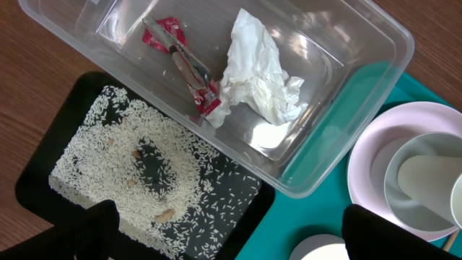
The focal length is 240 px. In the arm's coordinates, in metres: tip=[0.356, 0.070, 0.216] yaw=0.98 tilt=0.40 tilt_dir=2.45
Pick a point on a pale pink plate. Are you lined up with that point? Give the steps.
Pale pink plate: at (416, 118)
Going straight down, the gripper lands at: (224, 146)
Gap right in the picture ≈ 0.260 m
Gap up in the picture ≈ 0.040 m
Picture right, in the arm's axes = (cos(yaw), sin(yaw)) = (cos(0.98), sin(0.98)) = (0.557, 0.830)
Picture up, in the arm's axes = (-sin(yaw), cos(yaw)) = (-0.830, 0.557)
Move = gap right × picture right + gap up × picture up = 0.260 × (0.557, 0.830) + 0.040 × (-0.830, 0.557) = (0.112, 0.238) m
New position = tip + move = (0.356, 0.070) + (0.112, 0.238) = (0.468, 0.308) m
Length of the move = √(0.112² + 0.238²) = 0.263 m
Lined up (within 0.02 m)? 0.263 ≥ 0.02, so no
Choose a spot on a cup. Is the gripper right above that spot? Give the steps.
Cup: at (429, 173)
Going straight down, the gripper lands at: (224, 146)
Gap right in the picture ≈ 0.231 m
Gap up in the picture ≈ -0.022 m
Picture right, in the arm's axes = (cos(yaw), sin(yaw)) = (cos(0.98), sin(0.98)) = (0.557, 0.830)
Picture up, in the arm's axes = (-sin(yaw), cos(yaw)) = (-0.830, 0.557)
Move = gap right × picture right + gap up × picture up = 0.231 × (0.557, 0.830) + (-0.022) × (-0.830, 0.557) = (0.147, 0.179) m
New position = tip + move = (0.356, 0.070) + (0.147, 0.179) = (0.503, 0.249) m
Length of the move = √(0.147² + 0.179²) = 0.232 m
Lined up (within 0.02 m)? 0.232 ≥ 0.02, so no
